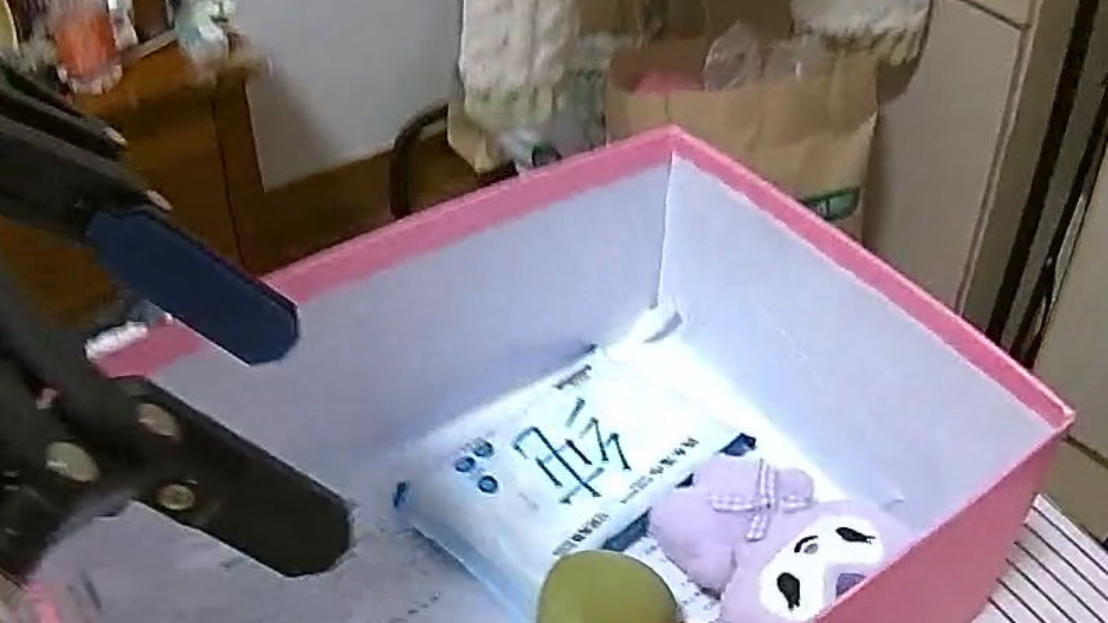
### How wide is the purple plush at x=732, y=504 where the fingers would close on it (cm)? Roughly is fine. Tell me briefly.
Somewhere near 5 centimeters.

### Estimate how far from the lens the purple plush at x=732, y=504 is. (Unit: cm) Roughly is fine. Tell me briefly.
About 37 centimeters.

### Need depth of the pink box from the camera. (Unit: cm) Roughly is fine. Answer in a sentence.
That's 40 centimeters.

